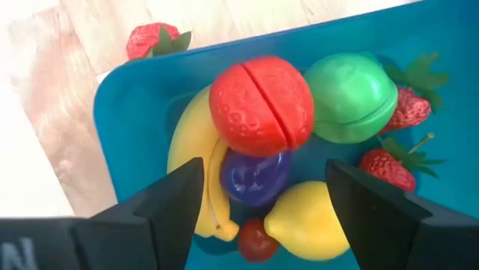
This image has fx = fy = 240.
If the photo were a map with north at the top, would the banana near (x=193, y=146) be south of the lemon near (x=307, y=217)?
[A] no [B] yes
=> A
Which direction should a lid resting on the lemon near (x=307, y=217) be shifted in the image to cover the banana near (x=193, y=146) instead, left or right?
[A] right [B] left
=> B
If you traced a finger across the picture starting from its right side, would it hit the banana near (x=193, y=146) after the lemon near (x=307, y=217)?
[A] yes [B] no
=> A
